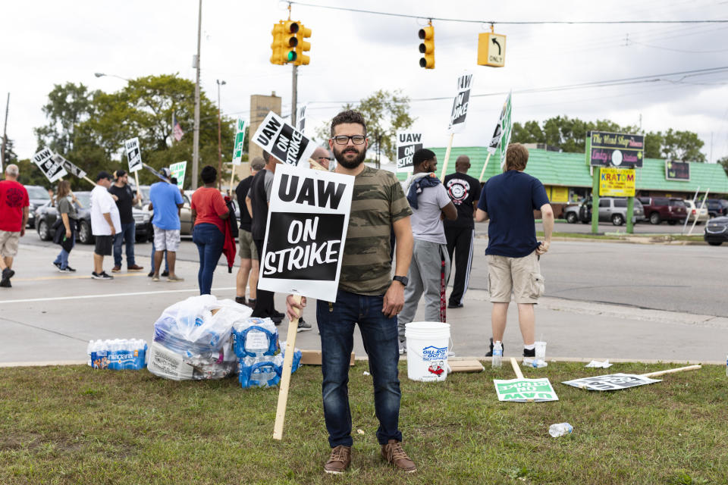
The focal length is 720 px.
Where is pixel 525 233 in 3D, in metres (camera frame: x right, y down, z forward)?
(1.42, -0.08, 6.35)

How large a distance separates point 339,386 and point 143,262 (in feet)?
44.6

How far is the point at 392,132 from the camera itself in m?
46.5

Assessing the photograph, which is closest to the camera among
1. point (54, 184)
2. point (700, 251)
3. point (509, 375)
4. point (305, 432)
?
point (305, 432)

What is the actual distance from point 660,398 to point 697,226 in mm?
42016

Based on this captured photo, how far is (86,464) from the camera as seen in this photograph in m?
3.97

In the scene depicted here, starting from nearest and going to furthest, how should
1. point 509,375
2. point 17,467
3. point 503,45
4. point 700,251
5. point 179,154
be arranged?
point 17,467, point 509,375, point 503,45, point 700,251, point 179,154

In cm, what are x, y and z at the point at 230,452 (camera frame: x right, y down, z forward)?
(-77, 121, 416)

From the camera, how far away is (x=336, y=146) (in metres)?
3.93

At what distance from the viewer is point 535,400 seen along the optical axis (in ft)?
17.2

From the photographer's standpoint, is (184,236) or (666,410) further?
(184,236)

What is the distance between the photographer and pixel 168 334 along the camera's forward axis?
5859 millimetres

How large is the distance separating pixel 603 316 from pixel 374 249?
251 inches

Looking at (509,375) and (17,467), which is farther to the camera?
(509,375)

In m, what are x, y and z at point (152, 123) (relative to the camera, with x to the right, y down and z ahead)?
(-18.22, -10.31, 62.41)

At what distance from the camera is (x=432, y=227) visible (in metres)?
7.18

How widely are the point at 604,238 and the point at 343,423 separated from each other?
26133 mm

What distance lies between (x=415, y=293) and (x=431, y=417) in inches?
102

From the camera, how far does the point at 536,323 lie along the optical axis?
888 cm

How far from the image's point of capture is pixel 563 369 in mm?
6242

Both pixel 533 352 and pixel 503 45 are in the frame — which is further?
pixel 503 45

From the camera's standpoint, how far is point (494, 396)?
17.7ft

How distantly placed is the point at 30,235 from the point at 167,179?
1712cm
